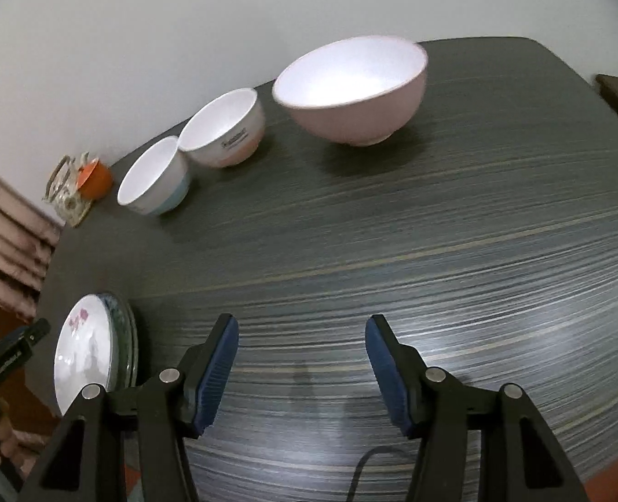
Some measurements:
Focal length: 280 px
nearer item, the point at (x=361, y=316) vs the point at (x=389, y=46) ... the point at (x=361, y=316)
viewer distance to the point at (x=268, y=377) ... 7.6in
lens-to-point at (x=250, y=104) distance ... 12.0in
3D dist the point at (x=493, y=201) to the point at (x=250, y=104) ... 11.2in
nearest pick (the point at (x=493, y=201), the point at (x=446, y=103)) ... the point at (x=493, y=201)
